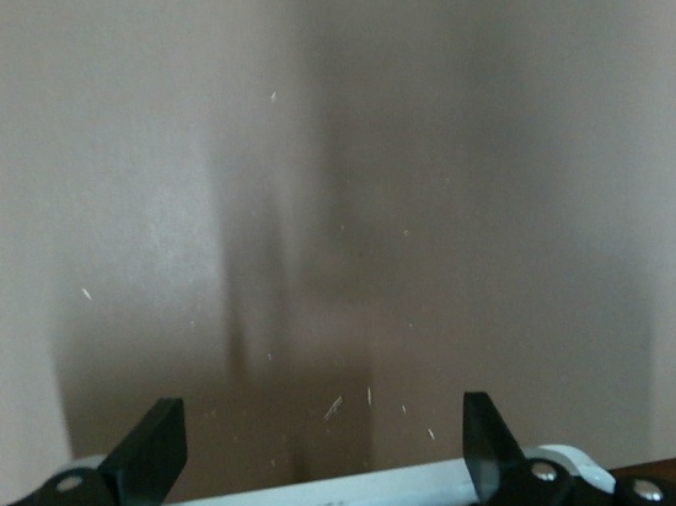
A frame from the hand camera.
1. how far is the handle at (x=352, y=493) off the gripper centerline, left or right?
0.009 meters to the right or so.
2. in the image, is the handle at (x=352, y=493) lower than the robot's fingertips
Yes.
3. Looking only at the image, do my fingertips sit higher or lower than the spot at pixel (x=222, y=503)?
The fingertips are higher in the image.
